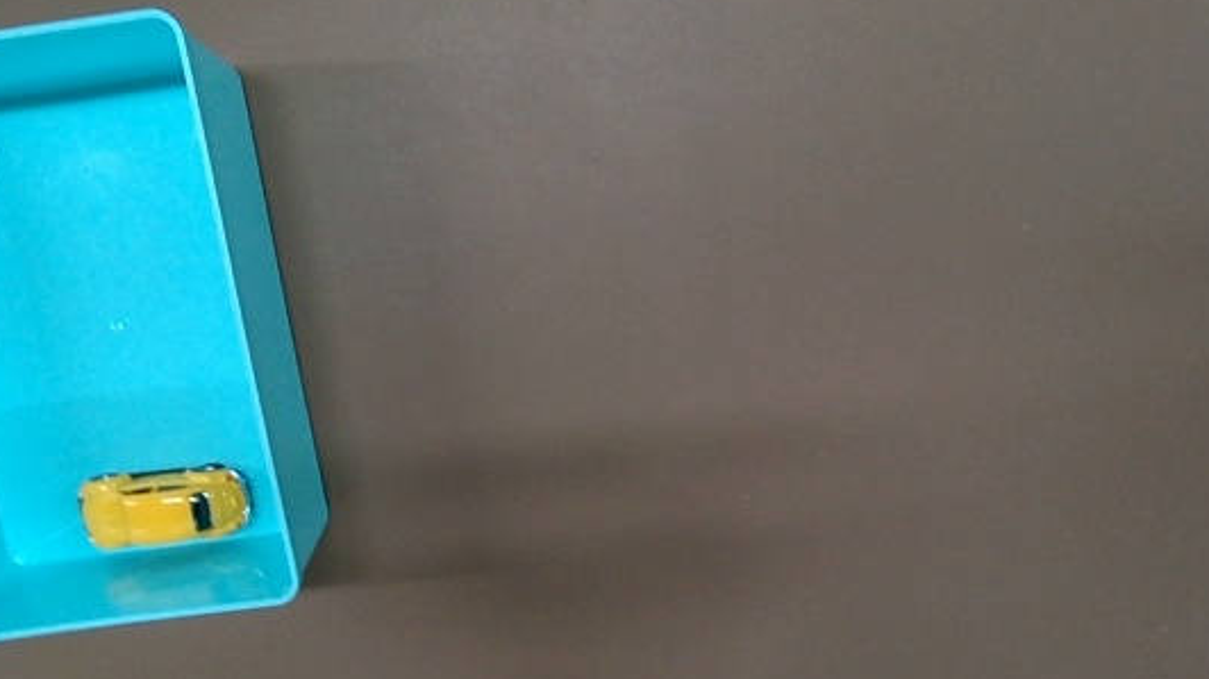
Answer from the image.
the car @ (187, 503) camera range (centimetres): 56
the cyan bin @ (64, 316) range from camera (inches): 22
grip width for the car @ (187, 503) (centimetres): 5
